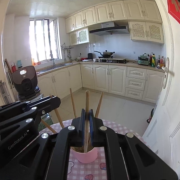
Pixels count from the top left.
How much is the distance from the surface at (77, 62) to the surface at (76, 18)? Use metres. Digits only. 1.338
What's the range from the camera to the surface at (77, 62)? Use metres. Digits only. 2.144
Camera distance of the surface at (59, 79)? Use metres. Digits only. 1.727
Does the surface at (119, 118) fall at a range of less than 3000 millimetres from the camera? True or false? true
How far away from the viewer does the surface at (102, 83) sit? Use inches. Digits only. 79.2
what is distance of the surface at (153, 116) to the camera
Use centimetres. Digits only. 65.2
